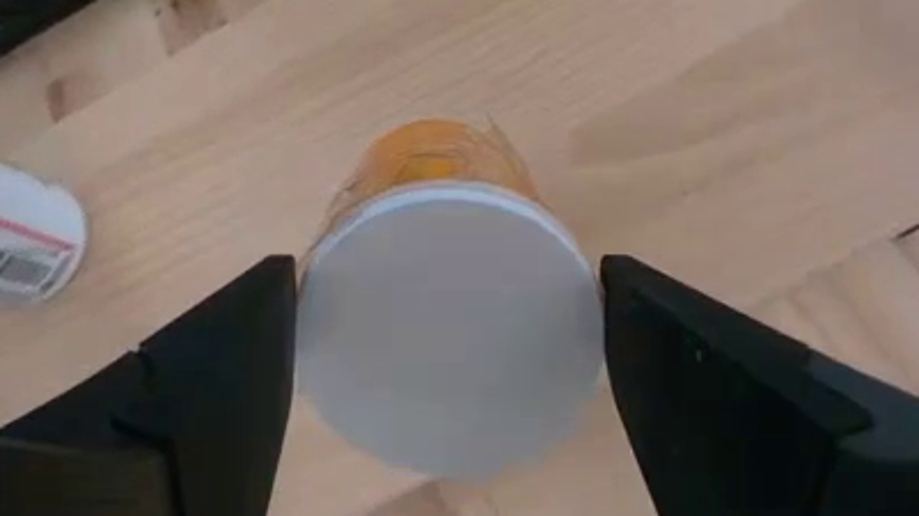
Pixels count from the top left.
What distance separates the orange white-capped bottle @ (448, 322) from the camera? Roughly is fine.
11 centimetres.
